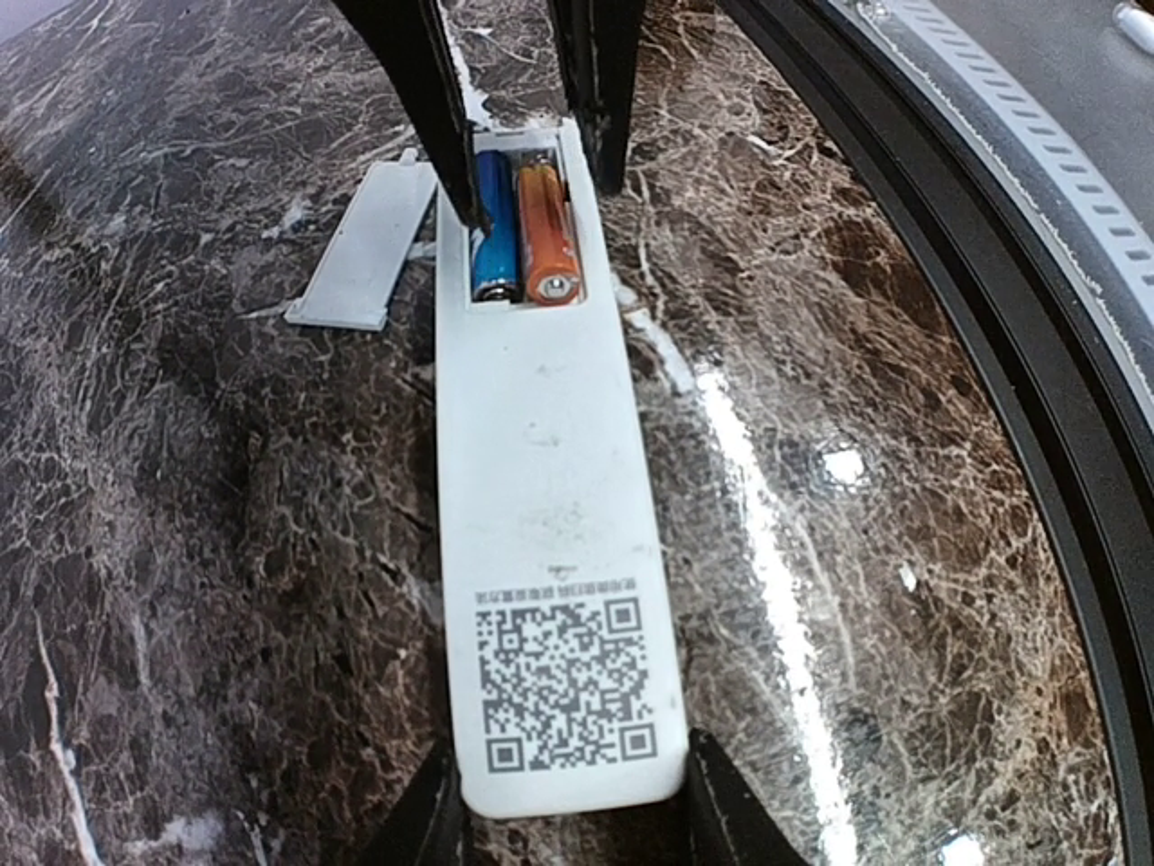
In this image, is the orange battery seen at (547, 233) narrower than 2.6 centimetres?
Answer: Yes
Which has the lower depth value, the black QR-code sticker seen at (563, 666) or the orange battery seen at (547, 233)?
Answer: The black QR-code sticker
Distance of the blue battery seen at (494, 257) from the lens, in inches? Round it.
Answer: Around 5 inches
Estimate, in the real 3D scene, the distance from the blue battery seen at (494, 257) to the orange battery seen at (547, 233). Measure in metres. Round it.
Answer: Around 0.01 metres
